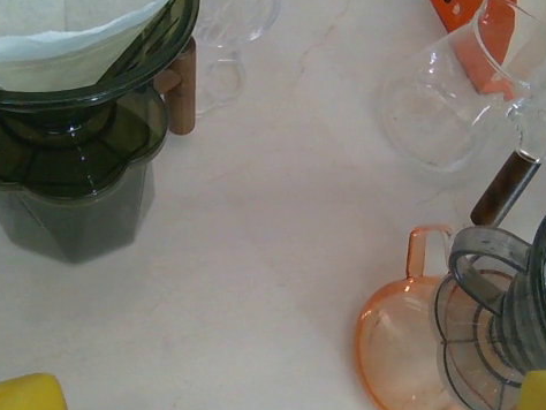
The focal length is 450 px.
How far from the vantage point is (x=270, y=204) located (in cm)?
32.8

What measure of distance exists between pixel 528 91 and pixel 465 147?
11.0cm

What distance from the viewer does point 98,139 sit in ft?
0.655

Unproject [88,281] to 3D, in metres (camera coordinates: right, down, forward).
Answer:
(-0.110, 0.046, 0.270)

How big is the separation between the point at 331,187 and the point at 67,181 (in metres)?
0.206

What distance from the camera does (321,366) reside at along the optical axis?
0.290m

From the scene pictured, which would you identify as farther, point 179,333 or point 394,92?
point 394,92

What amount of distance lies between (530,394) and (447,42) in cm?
44.7

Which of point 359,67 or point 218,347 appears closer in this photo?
point 218,347

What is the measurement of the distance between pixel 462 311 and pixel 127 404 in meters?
0.188

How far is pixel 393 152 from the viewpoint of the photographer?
1.257 ft

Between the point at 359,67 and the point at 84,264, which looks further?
the point at 359,67

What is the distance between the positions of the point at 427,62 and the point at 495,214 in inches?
7.35

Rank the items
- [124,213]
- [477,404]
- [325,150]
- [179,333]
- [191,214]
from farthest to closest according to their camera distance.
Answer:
[325,150], [191,214], [179,333], [124,213], [477,404]

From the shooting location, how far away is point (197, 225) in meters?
0.305

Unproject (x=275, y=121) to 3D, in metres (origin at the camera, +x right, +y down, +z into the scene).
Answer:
(0.002, -0.065, 0.359)

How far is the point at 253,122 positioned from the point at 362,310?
16.2cm

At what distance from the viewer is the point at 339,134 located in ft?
1.226

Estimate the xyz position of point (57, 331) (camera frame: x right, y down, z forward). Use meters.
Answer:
(-0.122, 0.071, 0.254)

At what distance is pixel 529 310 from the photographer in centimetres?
16.5

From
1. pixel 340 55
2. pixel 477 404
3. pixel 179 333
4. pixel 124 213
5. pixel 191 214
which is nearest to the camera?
pixel 477 404

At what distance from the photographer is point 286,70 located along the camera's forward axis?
384 millimetres

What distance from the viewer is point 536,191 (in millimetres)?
417
